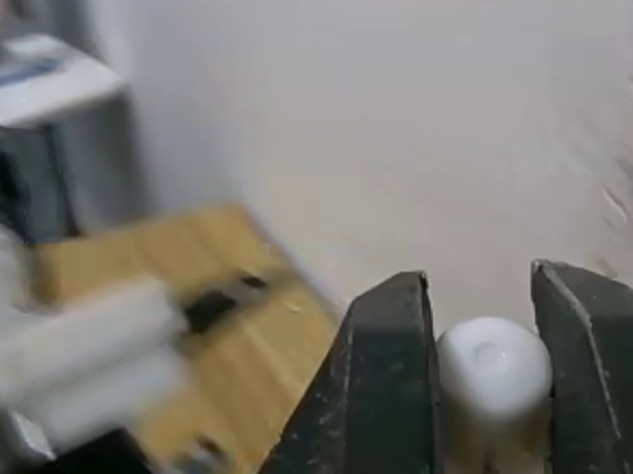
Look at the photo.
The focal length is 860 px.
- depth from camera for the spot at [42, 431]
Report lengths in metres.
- Its depth is about 0.210m.
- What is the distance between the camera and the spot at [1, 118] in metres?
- About 0.932m.
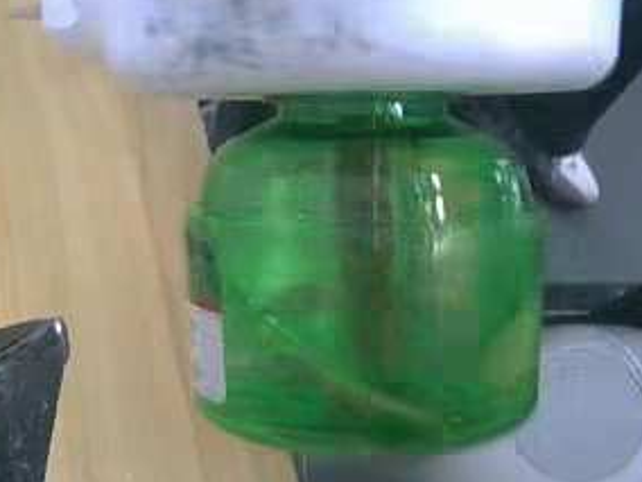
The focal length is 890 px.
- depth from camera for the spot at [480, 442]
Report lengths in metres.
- Its depth is about 0.105m.
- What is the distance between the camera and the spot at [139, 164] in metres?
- About 0.357m.
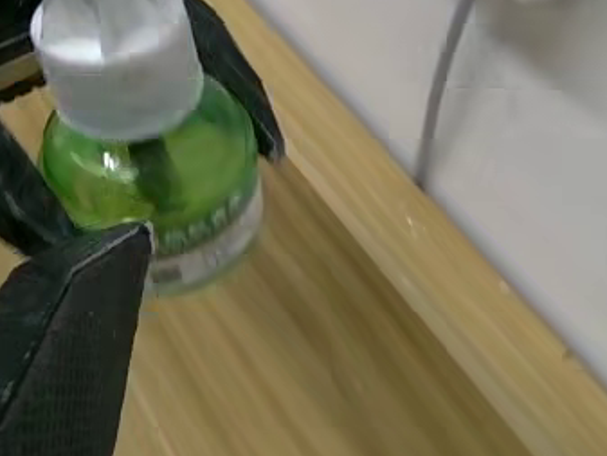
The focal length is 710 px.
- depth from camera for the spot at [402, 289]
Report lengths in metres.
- Its depth is about 0.377m.
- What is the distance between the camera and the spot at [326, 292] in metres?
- About 0.373m.
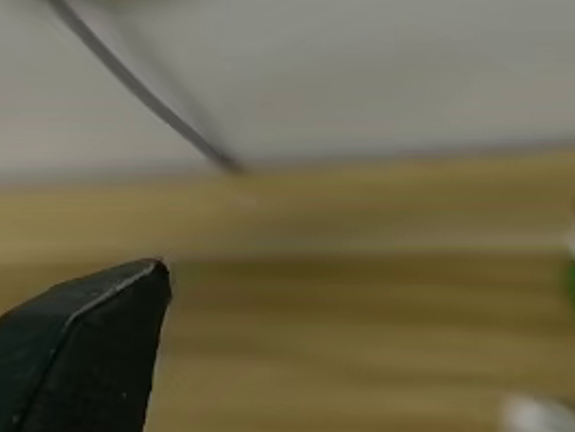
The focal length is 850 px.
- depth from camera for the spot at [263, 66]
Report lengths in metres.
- Its depth is about 0.433m.
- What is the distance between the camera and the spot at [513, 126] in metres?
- About 0.418m.
